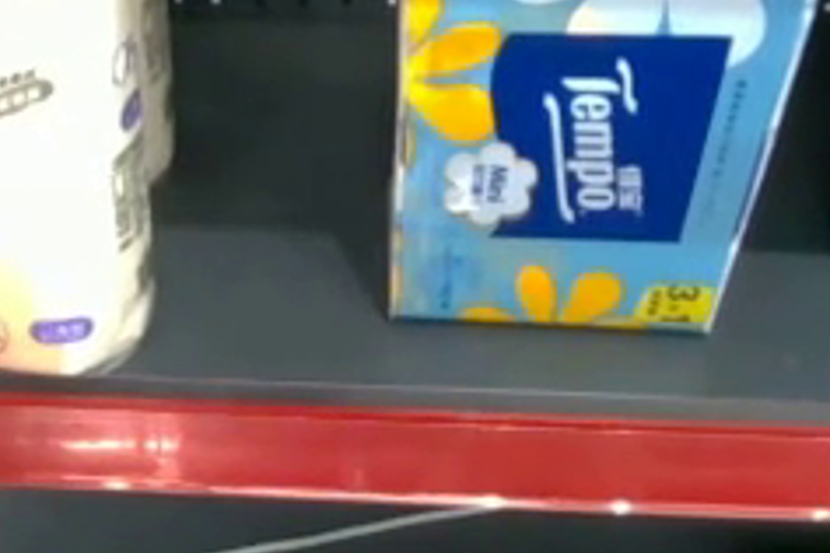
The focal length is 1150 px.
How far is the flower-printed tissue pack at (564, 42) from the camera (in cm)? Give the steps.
Actual size: about 13.1 cm
Endpoints: (405, 38), (801, 48)
Apparent size = sqrt((801 - 405)^2 + (48 - 38)^2) = 396 px
Depth = focal length * actual size / apparent size = 1150 * 13.1 / 396 = 38.0 cm
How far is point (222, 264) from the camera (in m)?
0.510
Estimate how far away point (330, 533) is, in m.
0.889
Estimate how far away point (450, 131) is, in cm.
41.3
